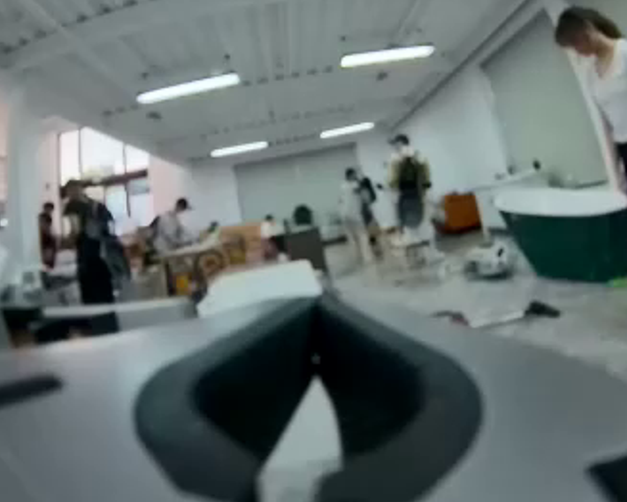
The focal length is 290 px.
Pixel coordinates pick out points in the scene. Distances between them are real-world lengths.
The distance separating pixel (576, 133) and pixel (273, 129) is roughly 4.94 m.
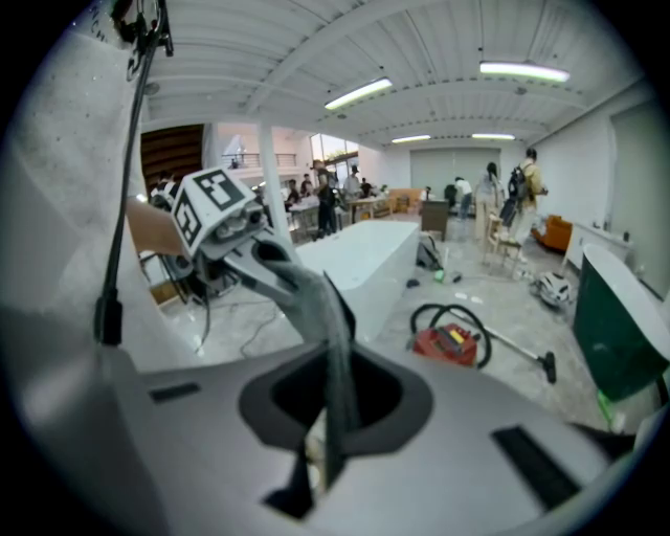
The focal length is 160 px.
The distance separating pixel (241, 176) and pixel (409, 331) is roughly 10.04 m.
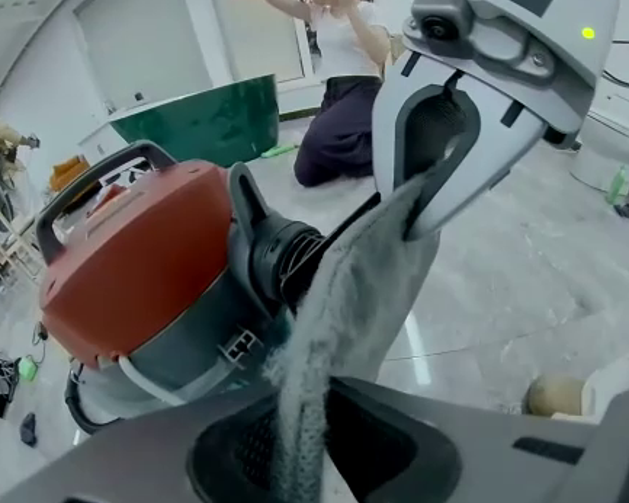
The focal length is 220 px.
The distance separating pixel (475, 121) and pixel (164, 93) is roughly 3.45 m.
